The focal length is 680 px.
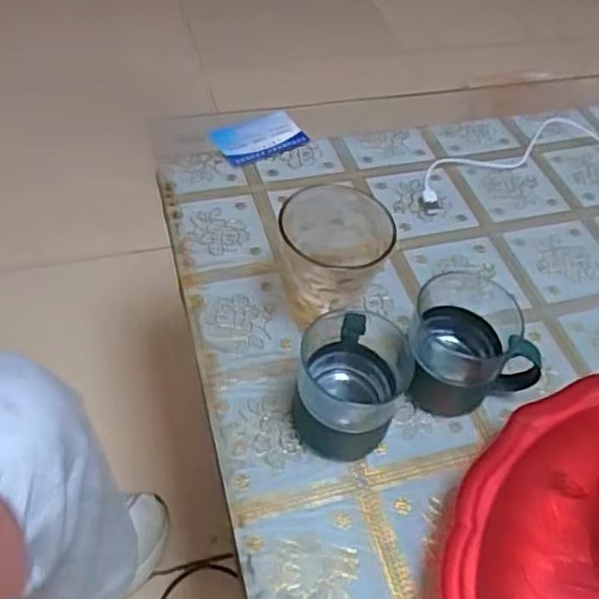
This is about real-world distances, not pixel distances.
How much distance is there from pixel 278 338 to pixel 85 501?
182 millimetres

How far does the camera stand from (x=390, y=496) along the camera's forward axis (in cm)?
47.6

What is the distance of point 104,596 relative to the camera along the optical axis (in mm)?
729

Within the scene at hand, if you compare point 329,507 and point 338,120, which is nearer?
point 329,507

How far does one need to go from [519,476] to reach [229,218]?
0.32 meters

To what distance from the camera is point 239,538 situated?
44.9 centimetres

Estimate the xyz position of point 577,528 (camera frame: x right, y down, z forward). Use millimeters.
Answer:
(179, 145, 469)

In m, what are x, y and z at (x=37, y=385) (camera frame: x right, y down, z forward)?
(-0.162, 0.051, 0.419)

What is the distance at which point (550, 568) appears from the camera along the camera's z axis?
451 mm

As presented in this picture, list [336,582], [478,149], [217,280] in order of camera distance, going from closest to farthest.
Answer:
[336,582] < [217,280] < [478,149]

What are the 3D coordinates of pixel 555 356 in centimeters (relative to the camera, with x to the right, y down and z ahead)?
(20.3, 4.2, 55.8)

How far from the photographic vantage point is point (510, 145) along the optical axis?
724 millimetres

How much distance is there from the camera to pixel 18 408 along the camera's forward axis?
15.85 inches

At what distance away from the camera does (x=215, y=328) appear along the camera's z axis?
0.54 m

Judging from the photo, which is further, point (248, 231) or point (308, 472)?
point (248, 231)

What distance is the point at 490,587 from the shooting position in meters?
0.43

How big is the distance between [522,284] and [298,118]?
29.8 centimetres

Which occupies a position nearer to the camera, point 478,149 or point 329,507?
point 329,507

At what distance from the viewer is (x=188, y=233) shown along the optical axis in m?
0.60

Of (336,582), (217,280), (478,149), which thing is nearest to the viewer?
(336,582)

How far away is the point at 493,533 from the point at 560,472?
0.224 feet

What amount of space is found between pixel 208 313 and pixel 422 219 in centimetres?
22.6

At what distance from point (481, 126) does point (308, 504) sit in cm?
46.4
